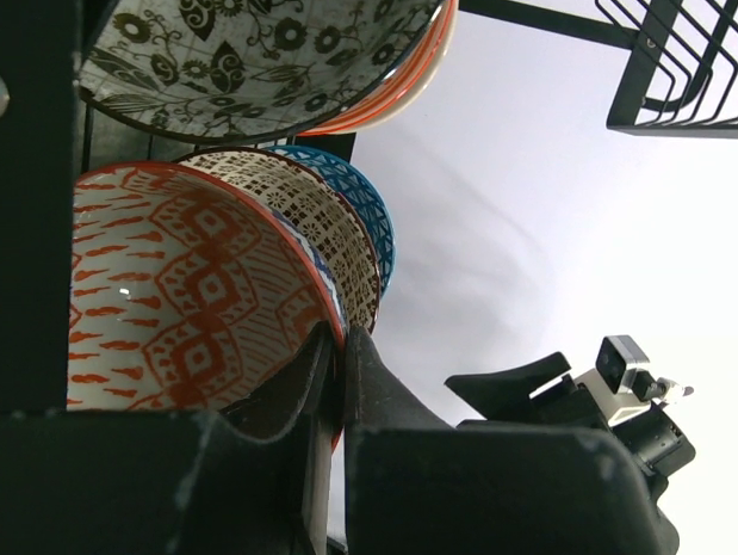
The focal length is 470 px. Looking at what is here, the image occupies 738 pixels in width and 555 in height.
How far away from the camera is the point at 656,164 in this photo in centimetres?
61.0

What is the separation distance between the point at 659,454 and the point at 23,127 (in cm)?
52.3

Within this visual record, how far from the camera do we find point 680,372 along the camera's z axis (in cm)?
69.5

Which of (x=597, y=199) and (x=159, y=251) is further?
(x=597, y=199)

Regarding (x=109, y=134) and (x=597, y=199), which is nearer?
(x=109, y=134)

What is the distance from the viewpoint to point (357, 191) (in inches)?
10.18

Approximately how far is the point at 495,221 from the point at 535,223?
2.19 inches

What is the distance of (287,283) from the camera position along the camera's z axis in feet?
0.521

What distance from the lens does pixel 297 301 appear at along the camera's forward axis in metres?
0.159

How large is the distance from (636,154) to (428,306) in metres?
0.346

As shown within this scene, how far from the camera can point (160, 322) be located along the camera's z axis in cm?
16.9

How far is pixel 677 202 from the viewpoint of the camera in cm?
62.2

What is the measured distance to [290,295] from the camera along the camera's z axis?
160 millimetres

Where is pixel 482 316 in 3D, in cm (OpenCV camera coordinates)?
(17.1, 6.0, 70.9)

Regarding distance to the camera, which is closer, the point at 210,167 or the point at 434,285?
the point at 210,167

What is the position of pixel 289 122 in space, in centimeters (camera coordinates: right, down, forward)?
(-2.0, -3.8, 11.5)

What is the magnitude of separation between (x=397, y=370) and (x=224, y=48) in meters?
0.658
